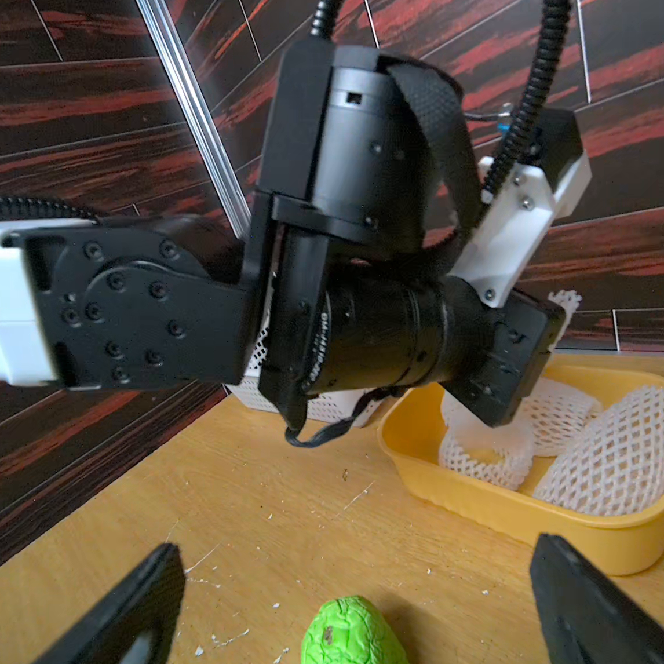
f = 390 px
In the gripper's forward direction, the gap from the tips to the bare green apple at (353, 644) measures 68 mm.
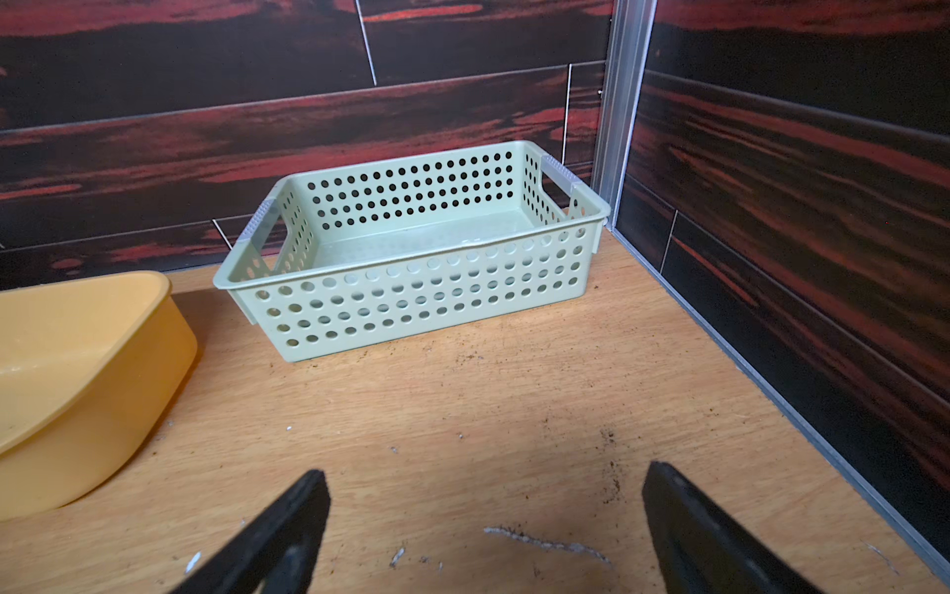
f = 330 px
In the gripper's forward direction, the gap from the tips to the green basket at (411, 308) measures 180 mm.
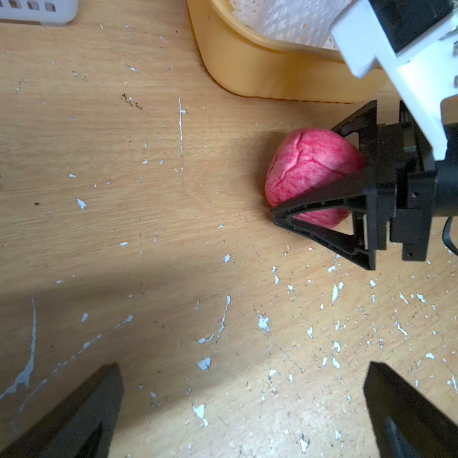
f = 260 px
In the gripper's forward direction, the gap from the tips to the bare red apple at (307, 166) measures 117 mm.
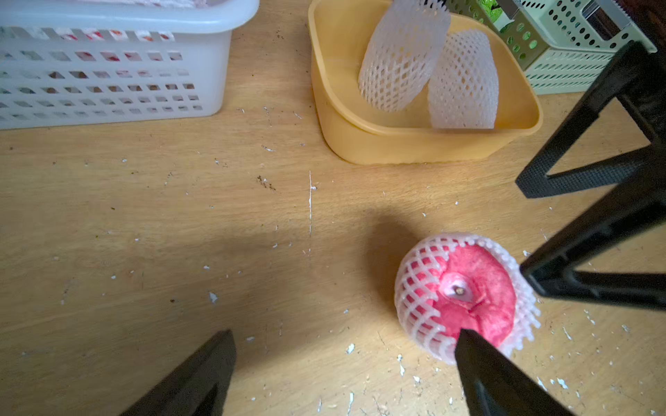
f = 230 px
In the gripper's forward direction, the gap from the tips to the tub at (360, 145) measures 141 mm.
